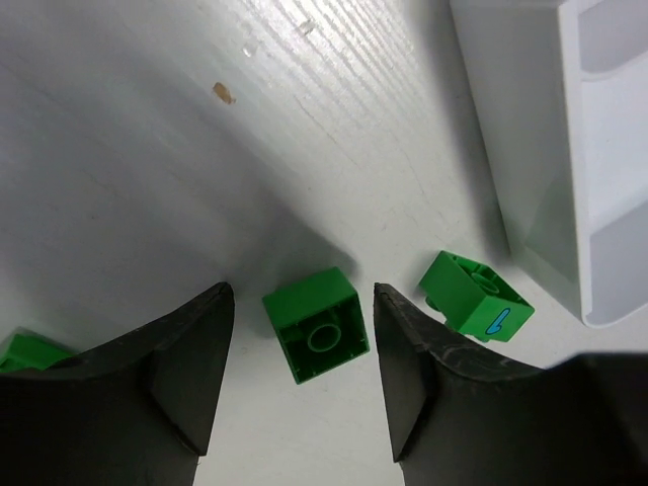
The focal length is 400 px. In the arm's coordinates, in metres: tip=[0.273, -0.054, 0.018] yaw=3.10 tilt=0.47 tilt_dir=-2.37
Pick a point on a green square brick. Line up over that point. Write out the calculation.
Green square brick: at (314, 313)
Where the gripper would land: (302, 291)
Gap right in the image ≈ 0.001 m
Gap up in the image ≈ 0.000 m
Image right, in the arm's axes = (cos(yaw), sin(yaw)) = (cos(3.10), sin(3.10)) = (-0.999, 0.042)
Image up, in the arm's axes = (-sin(yaw), cos(yaw)) = (-0.042, -0.999)
Move = gap right × image right + gap up × image up = 0.001 × (-0.999, 0.042) + 0.000 × (-0.042, -0.999) = (-0.001, 0.000) m
New position = tip + move = (0.273, -0.054) + (-0.001, 0.000) = (0.272, -0.054) m
Distance to move = √((-0.001)² + 0.000²) = 0.001 m
Lined up before the move (within 0.02 m)? 0.001 < 0.02, so yes
